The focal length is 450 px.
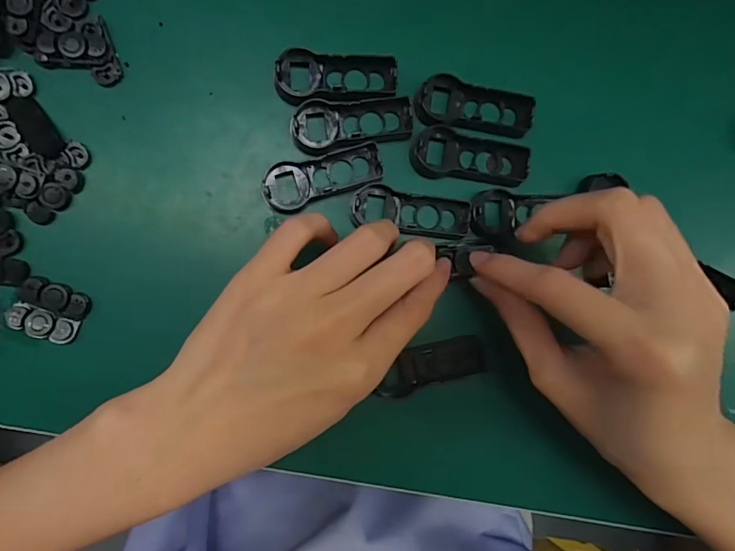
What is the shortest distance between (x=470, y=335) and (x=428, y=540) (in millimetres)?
177

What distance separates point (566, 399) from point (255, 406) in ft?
0.405

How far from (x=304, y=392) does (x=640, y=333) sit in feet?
0.367

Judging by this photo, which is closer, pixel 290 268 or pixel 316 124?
pixel 290 268

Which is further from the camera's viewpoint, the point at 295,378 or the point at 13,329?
the point at 13,329

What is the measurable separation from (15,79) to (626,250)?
251 millimetres

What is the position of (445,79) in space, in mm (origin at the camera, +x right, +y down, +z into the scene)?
(36, -91, 214)

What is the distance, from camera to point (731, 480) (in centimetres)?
18.9

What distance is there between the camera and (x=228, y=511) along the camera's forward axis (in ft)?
1.067

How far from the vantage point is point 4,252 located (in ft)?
0.600

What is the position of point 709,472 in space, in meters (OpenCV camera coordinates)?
(0.130, 0.076, 0.183)

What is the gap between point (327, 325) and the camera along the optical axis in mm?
158

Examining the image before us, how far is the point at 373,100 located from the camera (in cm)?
20.8

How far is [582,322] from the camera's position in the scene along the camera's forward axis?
0.540 feet

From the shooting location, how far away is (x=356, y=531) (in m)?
0.288

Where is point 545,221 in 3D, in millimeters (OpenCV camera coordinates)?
(70, -21, 184)

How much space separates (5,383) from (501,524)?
0.377 metres

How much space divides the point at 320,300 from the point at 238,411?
0.049 meters

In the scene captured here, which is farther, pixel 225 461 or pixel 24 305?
pixel 24 305

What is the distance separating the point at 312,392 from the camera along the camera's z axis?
15.6 centimetres

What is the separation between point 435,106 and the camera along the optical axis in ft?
0.714
